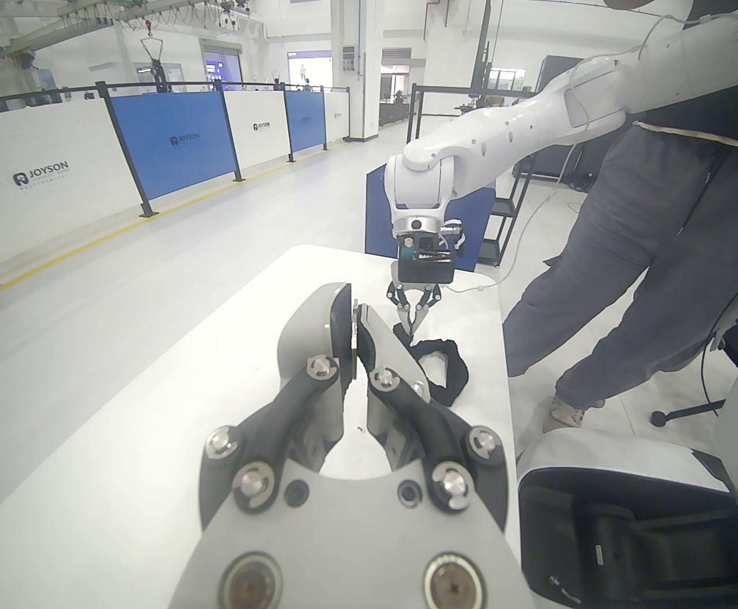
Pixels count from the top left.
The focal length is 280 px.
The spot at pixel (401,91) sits 241.3 inches from the camera.
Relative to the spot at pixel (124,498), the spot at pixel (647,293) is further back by 13.9 inches.
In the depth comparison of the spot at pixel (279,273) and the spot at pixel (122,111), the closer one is the spot at pixel (279,273).
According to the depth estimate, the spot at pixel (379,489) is 2.4 inches from the camera.
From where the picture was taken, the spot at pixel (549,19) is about 165.8 inches away.
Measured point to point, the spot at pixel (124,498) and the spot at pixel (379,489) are 16.6 inches apart.
